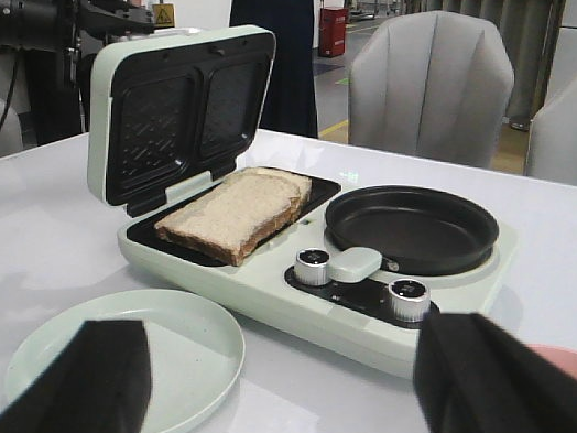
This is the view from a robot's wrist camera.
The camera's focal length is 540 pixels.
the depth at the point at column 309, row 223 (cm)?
56 cm
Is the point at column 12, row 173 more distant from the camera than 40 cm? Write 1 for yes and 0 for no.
1
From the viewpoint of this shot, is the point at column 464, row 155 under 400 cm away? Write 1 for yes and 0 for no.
1
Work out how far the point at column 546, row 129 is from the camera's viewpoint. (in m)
1.16 m
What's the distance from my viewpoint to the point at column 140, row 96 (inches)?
18 in
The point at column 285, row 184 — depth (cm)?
57 cm
